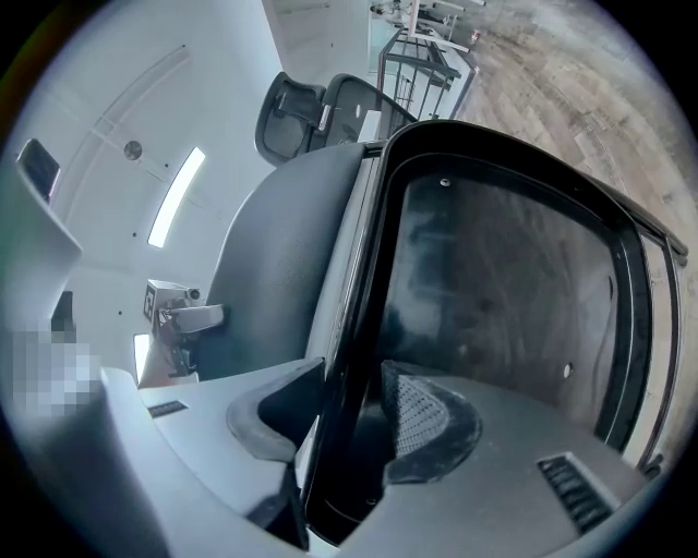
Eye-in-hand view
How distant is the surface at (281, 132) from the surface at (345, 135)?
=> 19.6 cm
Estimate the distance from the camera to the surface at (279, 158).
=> 42.0 cm
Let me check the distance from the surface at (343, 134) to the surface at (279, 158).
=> 21.3 cm
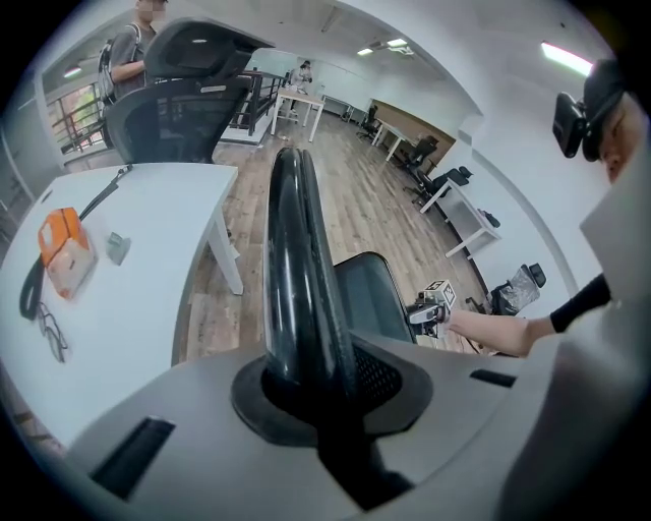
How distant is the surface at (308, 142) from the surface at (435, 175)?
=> 284.0 cm
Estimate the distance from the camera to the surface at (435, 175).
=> 280.3 cm
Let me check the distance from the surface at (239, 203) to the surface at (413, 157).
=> 388.2 cm
